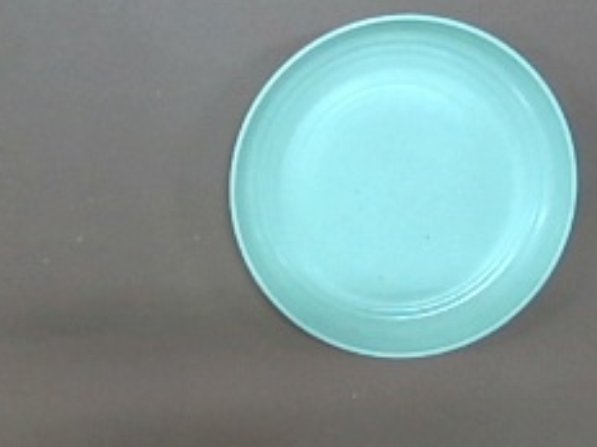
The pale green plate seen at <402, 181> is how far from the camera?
590 mm.
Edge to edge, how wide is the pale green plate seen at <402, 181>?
198 mm.
